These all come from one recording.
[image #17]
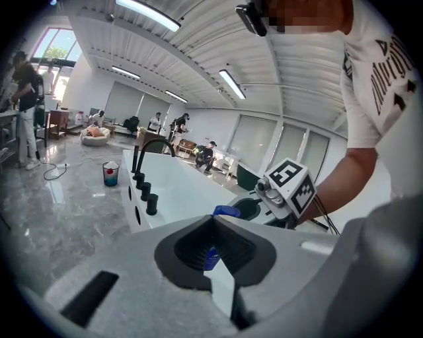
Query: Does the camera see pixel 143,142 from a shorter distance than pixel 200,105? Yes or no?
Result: yes
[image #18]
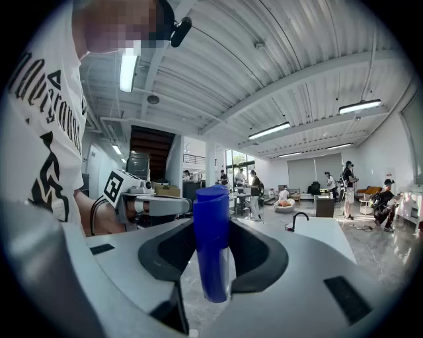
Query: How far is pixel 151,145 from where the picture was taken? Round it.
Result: The distance between the camera and pixel 151,145 comes out to 3.0 meters.
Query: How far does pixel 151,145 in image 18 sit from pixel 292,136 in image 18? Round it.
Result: From pixel 292,136 in image 18 to pixel 151,145 in image 18 it is 5.1 meters.
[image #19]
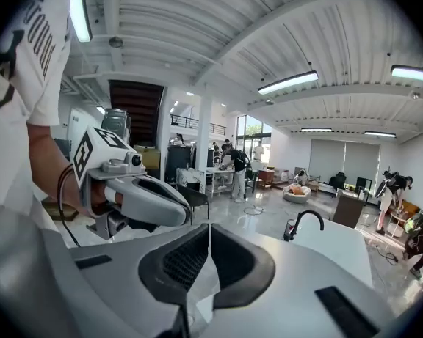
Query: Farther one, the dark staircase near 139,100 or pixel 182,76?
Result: Measured from the camera, the farther of the dark staircase near 139,100 and pixel 182,76 is the dark staircase near 139,100.
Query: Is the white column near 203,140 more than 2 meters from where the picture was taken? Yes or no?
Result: yes
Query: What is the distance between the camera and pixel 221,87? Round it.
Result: The image puts pixel 221,87 at a depth of 2.6 meters.
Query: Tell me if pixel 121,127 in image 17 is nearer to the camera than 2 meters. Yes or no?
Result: no
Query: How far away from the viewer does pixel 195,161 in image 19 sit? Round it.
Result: The z-distance from the camera to pixel 195,161 in image 19 is 2.8 meters.
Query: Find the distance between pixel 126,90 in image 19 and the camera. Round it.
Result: The range from the camera to pixel 126,90 in image 19 is 2.1 meters.
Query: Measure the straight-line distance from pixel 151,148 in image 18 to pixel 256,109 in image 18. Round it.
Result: Pixel 151,148 in image 18 and pixel 256,109 in image 18 are 3.4 meters apart.
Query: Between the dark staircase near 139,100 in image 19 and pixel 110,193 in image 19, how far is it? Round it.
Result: Going straight from pixel 110,193 in image 19 to the dark staircase near 139,100 in image 19 covers 3.6 meters.
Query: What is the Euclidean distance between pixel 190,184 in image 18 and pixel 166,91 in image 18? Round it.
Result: The segment joining pixel 190,184 in image 18 and pixel 166,91 in image 18 has a length of 2.5 meters.
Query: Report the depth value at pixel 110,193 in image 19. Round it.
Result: The range from the camera to pixel 110,193 in image 19 is 0.1 meters.
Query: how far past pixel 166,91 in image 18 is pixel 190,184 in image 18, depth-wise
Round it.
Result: The distance from the camera to pixel 190,184 in image 18 exceeds that to pixel 166,91 in image 18 by 1.5 meters.
